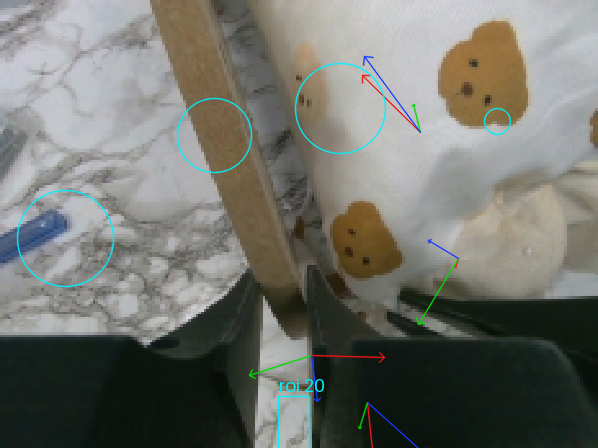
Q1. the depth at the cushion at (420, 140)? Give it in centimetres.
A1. 14.7 cm

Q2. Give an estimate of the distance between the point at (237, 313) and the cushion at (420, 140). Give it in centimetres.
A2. 10.1 cm

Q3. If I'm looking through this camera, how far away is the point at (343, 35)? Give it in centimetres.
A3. 15.6 cm

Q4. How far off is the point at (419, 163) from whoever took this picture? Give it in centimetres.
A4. 14.8 cm

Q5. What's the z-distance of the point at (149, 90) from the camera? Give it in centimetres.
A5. 36.5 cm

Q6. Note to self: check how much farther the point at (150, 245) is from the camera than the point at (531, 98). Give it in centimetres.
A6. 19.6 cm

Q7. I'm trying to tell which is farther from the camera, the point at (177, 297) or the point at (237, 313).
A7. the point at (177, 297)

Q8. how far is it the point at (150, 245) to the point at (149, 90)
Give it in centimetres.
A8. 15.8 cm

